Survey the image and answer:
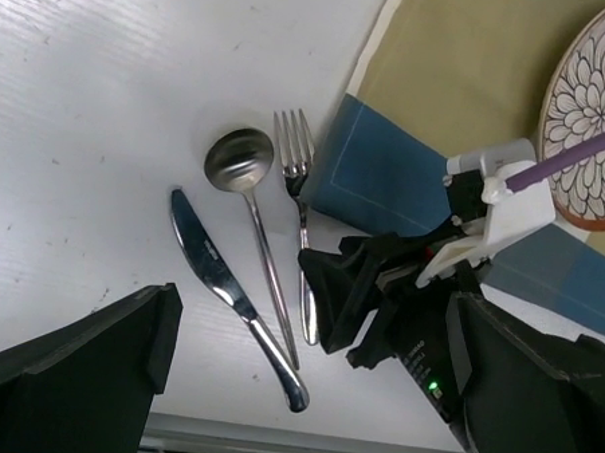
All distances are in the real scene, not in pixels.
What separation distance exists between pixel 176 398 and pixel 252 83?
0.242 meters

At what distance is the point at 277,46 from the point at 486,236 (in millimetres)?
194

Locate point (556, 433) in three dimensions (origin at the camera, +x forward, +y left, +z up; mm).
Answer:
(80, -40, -33)

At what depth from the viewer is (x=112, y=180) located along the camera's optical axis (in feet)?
1.113

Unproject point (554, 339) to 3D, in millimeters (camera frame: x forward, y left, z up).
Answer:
(101, -50, -23)

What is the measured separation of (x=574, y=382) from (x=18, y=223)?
1.082 ft

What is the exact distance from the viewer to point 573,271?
1.725 feet

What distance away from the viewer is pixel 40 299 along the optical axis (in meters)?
0.347

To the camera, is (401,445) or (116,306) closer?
(116,306)

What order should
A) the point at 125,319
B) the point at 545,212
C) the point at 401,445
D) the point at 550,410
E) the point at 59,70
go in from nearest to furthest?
the point at 550,410 < the point at 125,319 < the point at 545,212 < the point at 59,70 < the point at 401,445

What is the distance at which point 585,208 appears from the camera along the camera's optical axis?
1.560 feet

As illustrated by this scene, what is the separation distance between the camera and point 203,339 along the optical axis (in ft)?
1.310

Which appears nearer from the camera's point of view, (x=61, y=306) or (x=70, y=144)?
(x=70, y=144)

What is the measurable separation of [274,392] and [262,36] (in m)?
0.277

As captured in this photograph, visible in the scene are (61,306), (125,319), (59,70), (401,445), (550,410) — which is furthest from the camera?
(401,445)

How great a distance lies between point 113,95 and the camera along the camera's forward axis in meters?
0.325

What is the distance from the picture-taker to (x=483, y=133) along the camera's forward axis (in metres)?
0.430

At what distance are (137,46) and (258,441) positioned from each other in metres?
0.325

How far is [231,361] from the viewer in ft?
1.358

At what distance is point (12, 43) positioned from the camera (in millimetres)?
298

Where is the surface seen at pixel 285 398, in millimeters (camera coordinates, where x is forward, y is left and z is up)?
(446, 14, -147)

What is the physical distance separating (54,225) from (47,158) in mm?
42

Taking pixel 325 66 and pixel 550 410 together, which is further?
pixel 325 66
